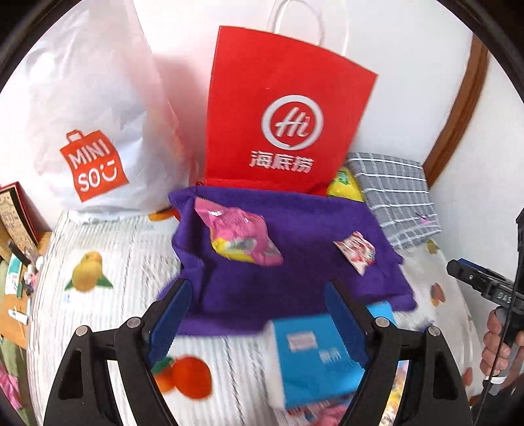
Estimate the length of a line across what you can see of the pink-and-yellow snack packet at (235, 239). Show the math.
Actual size ~ 5.9 cm
Opposite edges: (230, 260), (244, 210)
Size in pixels = sqrt((244 - 230)**2 + (260 - 210)**2) = 52 px
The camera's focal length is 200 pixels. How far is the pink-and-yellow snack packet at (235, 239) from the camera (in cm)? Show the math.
Distance from the camera = focal length * actual size / size in pixels = 200 * 5.9 / 52 = 22.7 cm
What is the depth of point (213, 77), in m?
0.177
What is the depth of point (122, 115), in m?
0.148
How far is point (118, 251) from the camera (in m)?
0.231
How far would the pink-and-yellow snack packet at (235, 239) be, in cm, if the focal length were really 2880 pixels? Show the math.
Distance from the camera = focal length * actual size / size in pixels = 2880 * 5.9 / 52 = 326.8 cm
